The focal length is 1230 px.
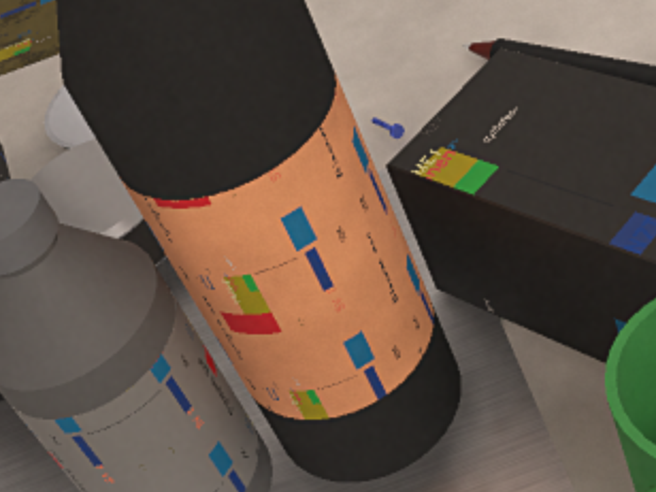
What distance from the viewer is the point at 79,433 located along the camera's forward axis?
0.41 meters

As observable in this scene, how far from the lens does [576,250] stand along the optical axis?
1.366 ft

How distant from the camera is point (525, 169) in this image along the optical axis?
1.439 feet

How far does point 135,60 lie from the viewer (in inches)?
13.10

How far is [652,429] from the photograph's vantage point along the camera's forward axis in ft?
1.21

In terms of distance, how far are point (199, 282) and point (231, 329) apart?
0.075 ft

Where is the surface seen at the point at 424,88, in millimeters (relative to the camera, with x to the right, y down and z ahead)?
(49, -79, 617)

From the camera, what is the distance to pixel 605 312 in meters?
0.43

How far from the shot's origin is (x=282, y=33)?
1.128ft

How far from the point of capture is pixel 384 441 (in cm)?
44.5

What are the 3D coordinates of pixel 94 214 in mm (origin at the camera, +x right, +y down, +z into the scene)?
(-109, -15, 571)
